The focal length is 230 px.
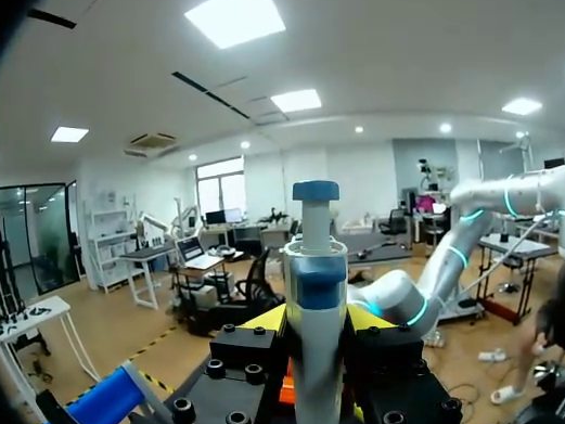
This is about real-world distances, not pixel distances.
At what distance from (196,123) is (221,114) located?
48.7 cm

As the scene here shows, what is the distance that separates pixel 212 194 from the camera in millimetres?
5927

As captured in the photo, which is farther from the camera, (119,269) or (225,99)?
(119,269)

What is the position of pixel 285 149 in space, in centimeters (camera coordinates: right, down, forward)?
(5.5, -148.9, 533.8)

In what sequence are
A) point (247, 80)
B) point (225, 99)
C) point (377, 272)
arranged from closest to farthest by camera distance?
point (247, 80) < point (225, 99) < point (377, 272)

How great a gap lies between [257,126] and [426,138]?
388.1 centimetres

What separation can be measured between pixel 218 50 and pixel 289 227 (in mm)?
3250

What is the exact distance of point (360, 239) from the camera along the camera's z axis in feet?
8.159

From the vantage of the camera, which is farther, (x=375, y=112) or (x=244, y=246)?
(x=244, y=246)

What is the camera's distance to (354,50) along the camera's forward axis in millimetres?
1722

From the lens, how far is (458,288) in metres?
1.821

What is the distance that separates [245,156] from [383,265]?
4714 millimetres

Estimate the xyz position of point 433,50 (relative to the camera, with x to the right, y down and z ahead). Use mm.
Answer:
(1367, -1612, 1455)

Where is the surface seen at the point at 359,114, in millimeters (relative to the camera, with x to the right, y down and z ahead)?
(1208, -1614, 3377)

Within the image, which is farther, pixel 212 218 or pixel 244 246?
pixel 212 218

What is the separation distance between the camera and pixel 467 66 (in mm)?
1511

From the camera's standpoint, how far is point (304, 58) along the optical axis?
1.895 meters

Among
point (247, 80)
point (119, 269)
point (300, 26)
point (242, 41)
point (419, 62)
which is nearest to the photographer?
point (300, 26)

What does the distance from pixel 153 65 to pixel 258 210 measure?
168.56 inches

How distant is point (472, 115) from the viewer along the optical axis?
2753mm

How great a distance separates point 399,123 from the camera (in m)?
3.576

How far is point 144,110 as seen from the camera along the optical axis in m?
2.411

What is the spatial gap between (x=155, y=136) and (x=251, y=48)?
2586 millimetres
